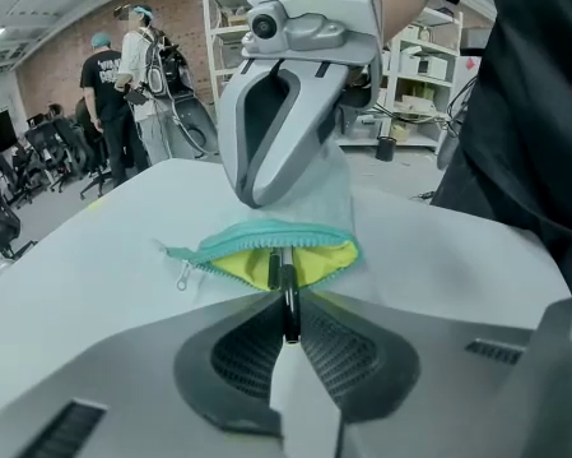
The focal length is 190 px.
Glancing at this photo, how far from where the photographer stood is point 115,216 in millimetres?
228

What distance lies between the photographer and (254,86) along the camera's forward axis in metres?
0.12

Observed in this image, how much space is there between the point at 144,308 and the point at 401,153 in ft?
9.83

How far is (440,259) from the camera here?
166mm

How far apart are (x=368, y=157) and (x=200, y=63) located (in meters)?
2.50

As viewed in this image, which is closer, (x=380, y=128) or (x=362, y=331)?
(x=362, y=331)

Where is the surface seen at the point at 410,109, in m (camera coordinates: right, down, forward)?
(1.669, -1.526, 1.957)

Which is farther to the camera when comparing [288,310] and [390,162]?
[390,162]

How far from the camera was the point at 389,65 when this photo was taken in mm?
1620

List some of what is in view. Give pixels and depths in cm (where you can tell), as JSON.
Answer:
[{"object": "dark pen", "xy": [289, 292]}, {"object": "pencil pouch", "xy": [317, 249], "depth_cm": 13.3}]

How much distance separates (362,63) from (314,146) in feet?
0.21

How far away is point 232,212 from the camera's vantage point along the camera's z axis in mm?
232

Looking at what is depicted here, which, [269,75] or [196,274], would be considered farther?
[196,274]

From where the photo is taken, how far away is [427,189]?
5.684 ft

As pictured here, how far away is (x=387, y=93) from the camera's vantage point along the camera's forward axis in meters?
1.84

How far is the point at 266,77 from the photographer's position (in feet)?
0.38

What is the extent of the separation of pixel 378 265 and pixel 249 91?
0.18 meters

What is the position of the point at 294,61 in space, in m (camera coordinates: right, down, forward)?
(0.007, -0.121, 0.108)
